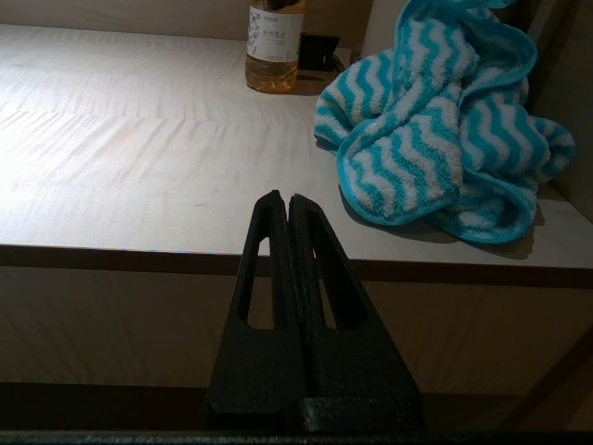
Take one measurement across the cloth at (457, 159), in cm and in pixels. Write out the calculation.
Real size: about 19.1 cm
Edges: (396, 28), (496, 243)
Size in pixels = sqrt((496 - 396)^2 + (243 - 28)^2) = 237 px
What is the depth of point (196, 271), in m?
0.28
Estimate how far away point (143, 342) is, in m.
0.32
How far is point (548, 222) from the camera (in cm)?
32.6
